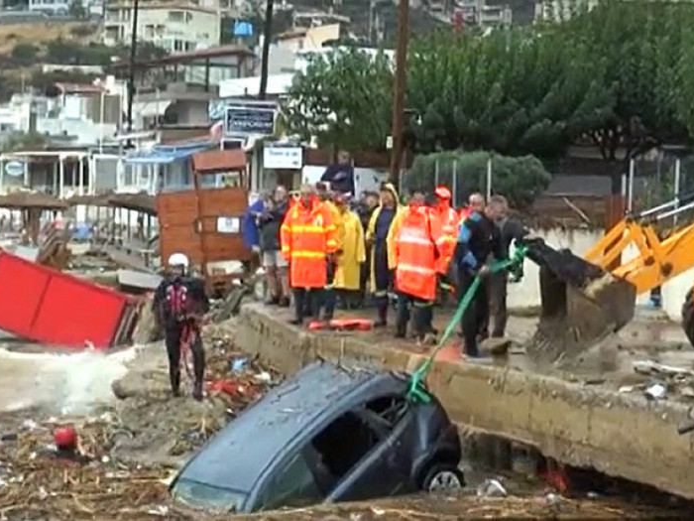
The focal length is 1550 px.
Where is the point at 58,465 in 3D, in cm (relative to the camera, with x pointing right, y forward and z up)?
(-255, 1377, -182)

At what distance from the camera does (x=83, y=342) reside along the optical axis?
2877 centimetres

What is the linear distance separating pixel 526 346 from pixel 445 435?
3.27 metres

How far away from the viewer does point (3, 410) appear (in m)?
18.6

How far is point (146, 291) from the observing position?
34259 millimetres

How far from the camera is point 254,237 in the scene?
2410cm

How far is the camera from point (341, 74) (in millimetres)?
39601

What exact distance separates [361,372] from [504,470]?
2482mm

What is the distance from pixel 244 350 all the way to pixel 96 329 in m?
8.67

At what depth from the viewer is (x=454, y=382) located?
14338mm

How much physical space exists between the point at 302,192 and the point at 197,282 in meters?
2.31

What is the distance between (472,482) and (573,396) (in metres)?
1.10

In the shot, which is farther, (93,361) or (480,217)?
(93,361)

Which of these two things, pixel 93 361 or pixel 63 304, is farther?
pixel 63 304

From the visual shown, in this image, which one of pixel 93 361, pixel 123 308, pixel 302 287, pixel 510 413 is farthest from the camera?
pixel 123 308

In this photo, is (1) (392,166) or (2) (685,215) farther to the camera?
(1) (392,166)

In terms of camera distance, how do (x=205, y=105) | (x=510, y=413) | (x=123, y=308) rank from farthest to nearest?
(x=205, y=105) > (x=123, y=308) > (x=510, y=413)

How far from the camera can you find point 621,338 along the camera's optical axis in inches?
656

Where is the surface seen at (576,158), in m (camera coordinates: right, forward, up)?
(5.62, 37.95, 2.50)

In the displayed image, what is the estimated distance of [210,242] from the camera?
29668 millimetres

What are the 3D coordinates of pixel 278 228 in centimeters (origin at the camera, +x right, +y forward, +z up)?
(-94, 2128, 43)

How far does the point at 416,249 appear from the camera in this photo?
16428mm

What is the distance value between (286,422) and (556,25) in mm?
30722
